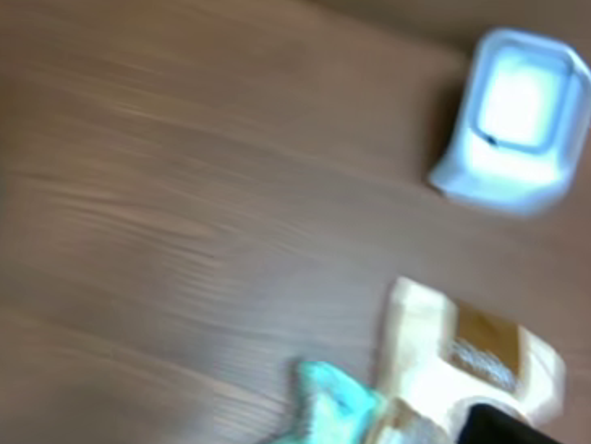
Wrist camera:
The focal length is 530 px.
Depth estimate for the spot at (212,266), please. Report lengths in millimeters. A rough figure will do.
455 mm
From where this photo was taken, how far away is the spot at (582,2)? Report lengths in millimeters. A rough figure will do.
494 mm
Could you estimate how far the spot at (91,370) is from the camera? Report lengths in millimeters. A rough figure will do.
411 mm
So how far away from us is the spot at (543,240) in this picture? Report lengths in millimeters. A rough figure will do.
530 mm
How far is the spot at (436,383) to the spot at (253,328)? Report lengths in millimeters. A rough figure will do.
165 mm
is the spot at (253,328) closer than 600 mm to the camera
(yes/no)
Yes
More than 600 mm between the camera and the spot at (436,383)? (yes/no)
No
